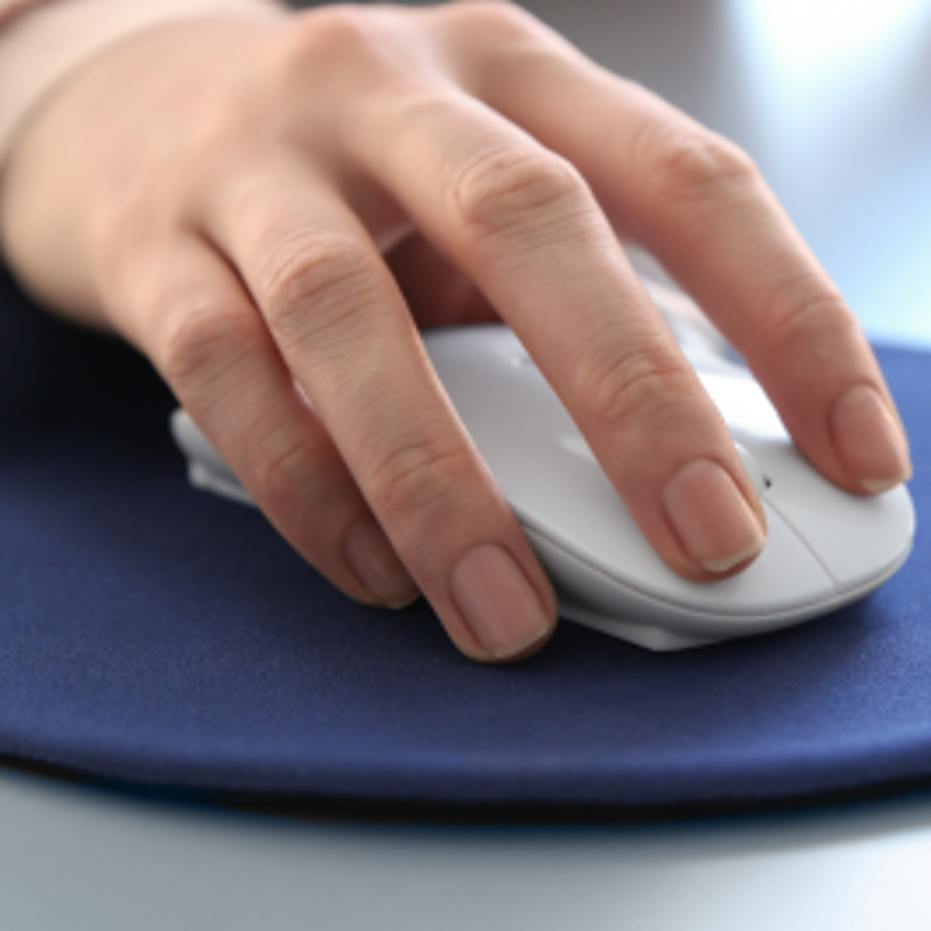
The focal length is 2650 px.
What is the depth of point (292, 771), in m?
0.327
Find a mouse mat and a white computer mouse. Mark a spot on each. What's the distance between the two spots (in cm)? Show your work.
Mouse mat: at (264, 680), depth ~ 35.2 cm
White computer mouse: at (600, 523), depth ~ 36.2 cm
Offset in the image plane ~ 4.9 cm
Depth offset = 36.2 - 35.2 = 1.0 cm
Distance = sqrt(offset in the image plane**2 + depth offset**2) = sqrt(4.9**2 + 1.0**2) = 5.0 cm
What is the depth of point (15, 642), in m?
0.363
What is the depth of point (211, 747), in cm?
33.2
